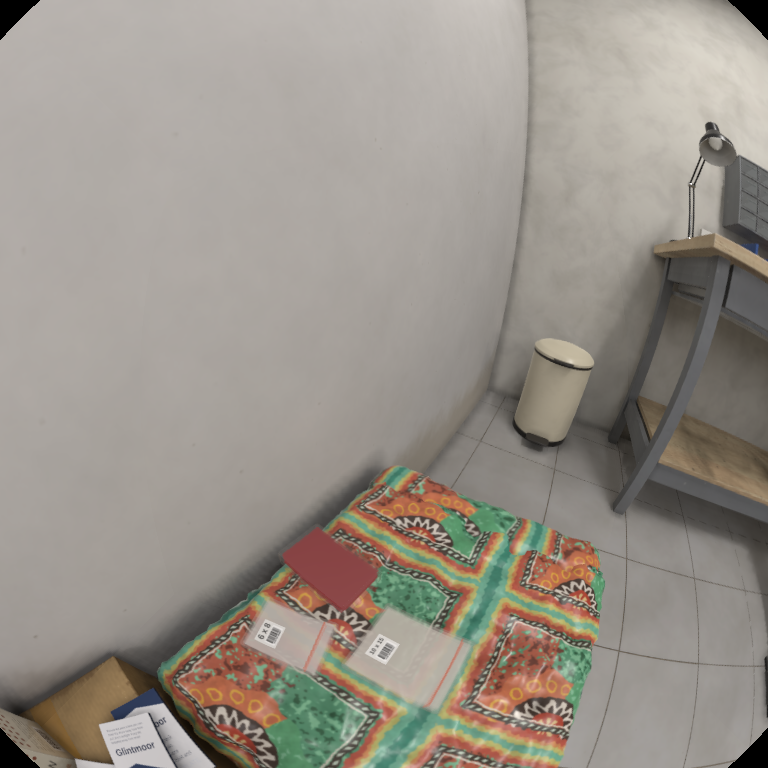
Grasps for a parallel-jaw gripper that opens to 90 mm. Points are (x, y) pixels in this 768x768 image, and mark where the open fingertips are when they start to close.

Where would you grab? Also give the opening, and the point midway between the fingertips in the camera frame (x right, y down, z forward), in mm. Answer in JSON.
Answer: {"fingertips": [[253, 627], [291, 645]], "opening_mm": 50, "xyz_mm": [-128, 287, 255]}

